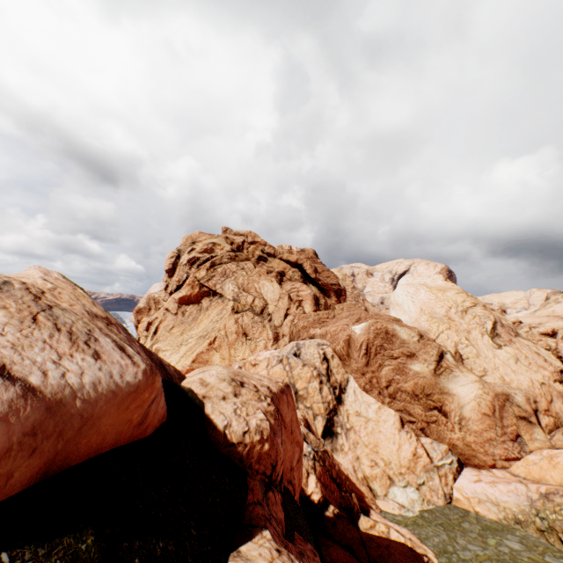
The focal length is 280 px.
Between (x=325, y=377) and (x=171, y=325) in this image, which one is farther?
(x=171, y=325)

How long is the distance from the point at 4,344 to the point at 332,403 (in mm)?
26221

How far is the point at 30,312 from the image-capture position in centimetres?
417

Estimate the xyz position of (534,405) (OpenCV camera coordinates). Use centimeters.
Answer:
(2343, 1153, 2608)

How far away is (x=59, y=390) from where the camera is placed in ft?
11.0

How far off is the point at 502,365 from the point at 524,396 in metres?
3.78

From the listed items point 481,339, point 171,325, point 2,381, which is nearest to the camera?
point 2,381

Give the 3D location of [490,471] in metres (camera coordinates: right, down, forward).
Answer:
(17.20, 15.60, 23.17)

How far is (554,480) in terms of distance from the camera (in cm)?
2006

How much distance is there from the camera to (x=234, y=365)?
3359cm

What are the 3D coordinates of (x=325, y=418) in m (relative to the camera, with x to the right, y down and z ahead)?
(3.97, 12.21, 25.12)

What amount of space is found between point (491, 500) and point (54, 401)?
2782 centimetres

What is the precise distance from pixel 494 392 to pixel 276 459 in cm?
2665

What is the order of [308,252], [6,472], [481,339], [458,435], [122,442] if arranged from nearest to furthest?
[6,472] → [122,442] → [458,435] → [481,339] → [308,252]

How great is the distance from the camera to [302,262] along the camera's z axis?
161 feet

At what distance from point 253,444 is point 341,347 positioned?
24109 mm

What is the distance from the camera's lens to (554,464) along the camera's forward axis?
68.2ft

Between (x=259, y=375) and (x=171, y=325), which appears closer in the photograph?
(x=259, y=375)

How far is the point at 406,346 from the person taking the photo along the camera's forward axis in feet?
91.7

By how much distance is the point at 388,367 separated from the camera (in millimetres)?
27047

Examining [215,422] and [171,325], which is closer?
[215,422]

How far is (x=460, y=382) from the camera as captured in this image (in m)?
25.5

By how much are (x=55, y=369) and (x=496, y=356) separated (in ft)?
121
